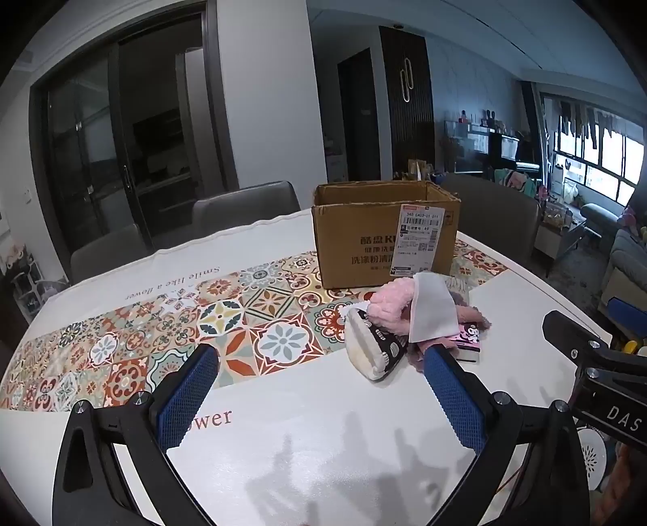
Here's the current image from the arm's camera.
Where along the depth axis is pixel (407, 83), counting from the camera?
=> Approx. 1.991 metres.
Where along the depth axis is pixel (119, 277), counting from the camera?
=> Approx. 0.575 metres.
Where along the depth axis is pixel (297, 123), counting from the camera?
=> Approx. 1.343 metres.
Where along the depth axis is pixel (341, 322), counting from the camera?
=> Approx. 0.358 metres.
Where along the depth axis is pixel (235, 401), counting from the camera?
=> Approx. 0.257 metres.
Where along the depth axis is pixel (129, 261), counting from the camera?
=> Approx. 0.672 metres.
